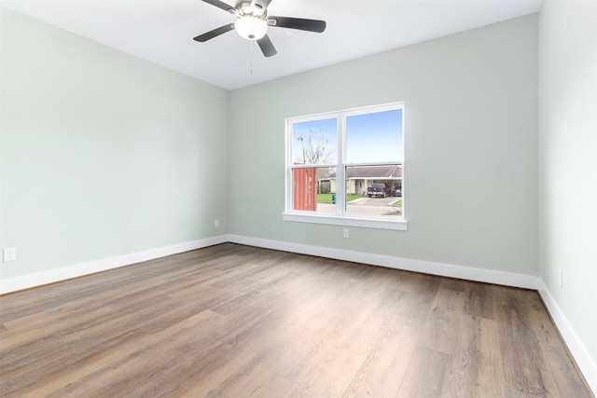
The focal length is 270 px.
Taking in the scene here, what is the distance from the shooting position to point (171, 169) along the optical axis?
3977mm

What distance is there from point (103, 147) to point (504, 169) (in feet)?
14.7

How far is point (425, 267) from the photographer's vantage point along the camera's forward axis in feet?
10.3

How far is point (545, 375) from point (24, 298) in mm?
3980

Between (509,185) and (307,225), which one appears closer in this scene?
(509,185)

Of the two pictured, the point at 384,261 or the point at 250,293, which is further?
the point at 384,261

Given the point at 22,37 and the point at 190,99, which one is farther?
the point at 190,99

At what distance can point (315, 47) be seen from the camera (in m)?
3.25

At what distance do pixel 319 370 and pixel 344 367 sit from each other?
15 cm

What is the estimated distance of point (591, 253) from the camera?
4.65ft

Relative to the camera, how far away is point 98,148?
319 centimetres

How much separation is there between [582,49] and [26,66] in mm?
4468

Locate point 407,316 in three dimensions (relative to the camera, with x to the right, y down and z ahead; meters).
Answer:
(0.86, 0.93, 2.13)

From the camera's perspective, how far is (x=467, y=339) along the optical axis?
1.80 metres

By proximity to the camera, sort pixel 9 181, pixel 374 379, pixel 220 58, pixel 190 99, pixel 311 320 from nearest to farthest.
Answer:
1. pixel 374 379
2. pixel 311 320
3. pixel 9 181
4. pixel 220 58
5. pixel 190 99

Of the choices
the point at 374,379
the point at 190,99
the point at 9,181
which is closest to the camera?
the point at 374,379

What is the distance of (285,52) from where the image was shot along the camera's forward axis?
339 centimetres

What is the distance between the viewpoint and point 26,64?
2.65 meters

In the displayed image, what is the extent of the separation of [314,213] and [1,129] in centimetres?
353

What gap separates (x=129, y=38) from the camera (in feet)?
10.1

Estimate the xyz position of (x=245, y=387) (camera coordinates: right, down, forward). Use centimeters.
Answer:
(-27, 96, 137)

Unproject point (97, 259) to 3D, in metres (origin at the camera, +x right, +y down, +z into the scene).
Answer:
(-2.39, 0.72, 3.20)

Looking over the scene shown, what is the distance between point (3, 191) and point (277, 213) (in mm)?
3058
